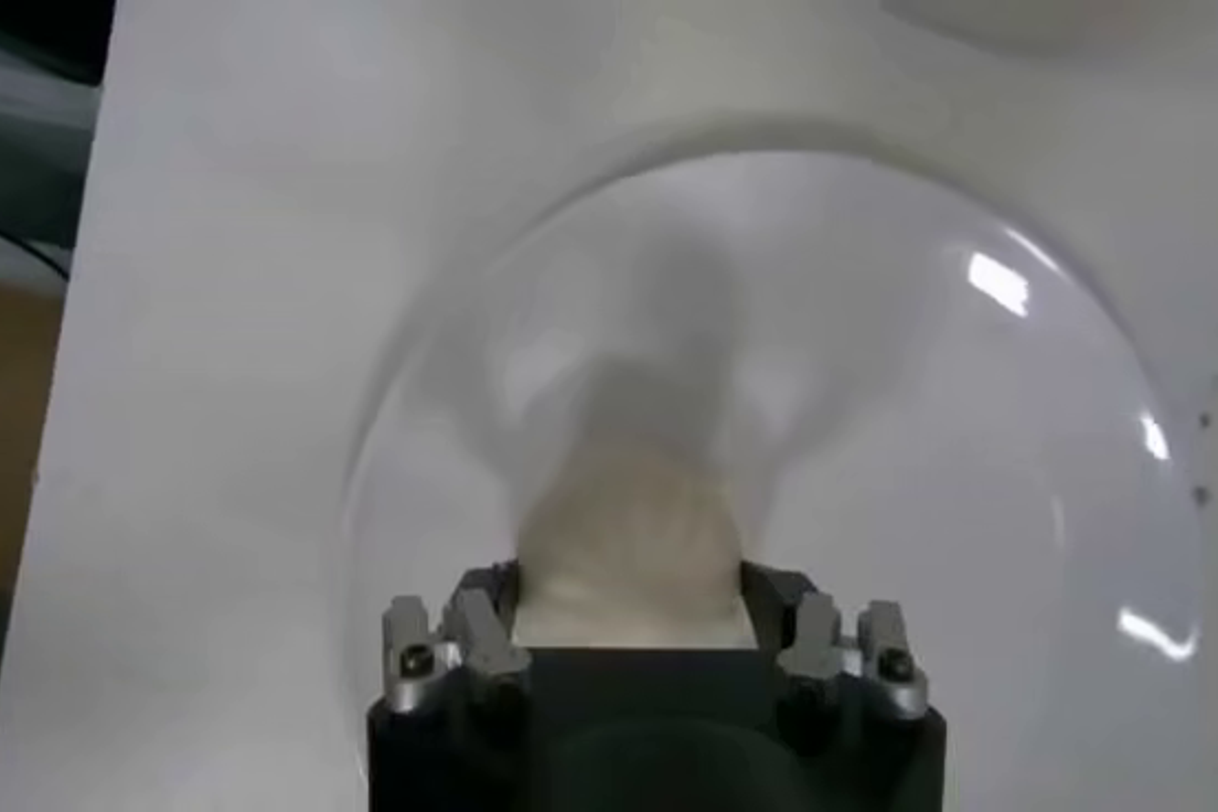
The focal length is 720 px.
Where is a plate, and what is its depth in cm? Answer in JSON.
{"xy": [837, 334], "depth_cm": 27.4}
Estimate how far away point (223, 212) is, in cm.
26.3
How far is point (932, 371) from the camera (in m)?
0.278
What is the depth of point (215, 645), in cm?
26.6
